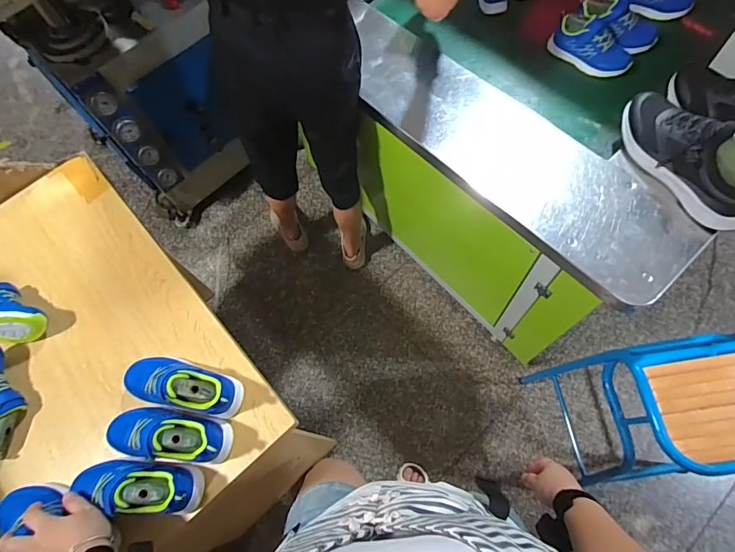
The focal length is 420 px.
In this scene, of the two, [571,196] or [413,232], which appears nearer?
[571,196]

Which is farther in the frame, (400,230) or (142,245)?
(400,230)

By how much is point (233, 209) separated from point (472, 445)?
131.3 cm

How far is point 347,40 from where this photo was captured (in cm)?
91.9

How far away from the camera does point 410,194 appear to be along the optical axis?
1.30 meters

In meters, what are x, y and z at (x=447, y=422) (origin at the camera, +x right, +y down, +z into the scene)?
(0.267, 0.486, 1.376)

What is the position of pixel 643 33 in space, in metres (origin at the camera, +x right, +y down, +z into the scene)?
(0.672, -0.589, 1.015)

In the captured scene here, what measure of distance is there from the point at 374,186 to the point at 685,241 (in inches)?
37.45

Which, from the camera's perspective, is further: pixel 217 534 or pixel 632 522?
pixel 632 522

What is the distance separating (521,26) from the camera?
114.1 cm

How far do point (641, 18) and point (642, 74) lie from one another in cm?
16.8

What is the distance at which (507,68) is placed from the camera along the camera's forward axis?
1.08 meters

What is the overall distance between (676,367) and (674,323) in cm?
81.3

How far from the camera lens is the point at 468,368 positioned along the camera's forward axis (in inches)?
56.53

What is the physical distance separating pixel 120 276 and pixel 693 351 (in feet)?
3.82

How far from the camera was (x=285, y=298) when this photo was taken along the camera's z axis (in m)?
1.60

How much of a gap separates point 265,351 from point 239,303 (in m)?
0.22

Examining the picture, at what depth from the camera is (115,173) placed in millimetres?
1907

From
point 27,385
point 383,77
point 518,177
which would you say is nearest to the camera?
point 27,385

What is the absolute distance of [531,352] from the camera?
1.34 metres

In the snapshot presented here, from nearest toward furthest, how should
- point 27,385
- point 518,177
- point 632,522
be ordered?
1. point 27,385
2. point 518,177
3. point 632,522

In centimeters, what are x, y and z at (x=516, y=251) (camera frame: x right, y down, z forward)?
(45.0, -7.2, 125.2)

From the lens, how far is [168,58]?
1255 mm
